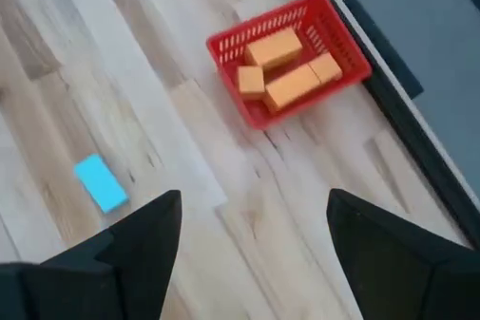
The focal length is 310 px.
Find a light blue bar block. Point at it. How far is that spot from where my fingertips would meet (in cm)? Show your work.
Where the fingertips would meet: at (255, 204), depth ~ 10.9 cm
Light blue bar block: at (94, 174), depth ~ 32.6 cm
Ahead = object depth - fingertip depth = 32.6 - 10.9 = 21.7 cm
Right of the fingertips ~ -14.8 cm
Down from the fingertips ~ 0.6 cm
Straight-line distance = sqrt(ahead**2 + right**2 + down**2) = sqrt(21.7**2 + (-14.8)**2 + 0.6**2) = 26.3 cm
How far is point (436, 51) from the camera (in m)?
1.43
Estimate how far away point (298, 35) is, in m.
0.40
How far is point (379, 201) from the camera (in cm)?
37.1
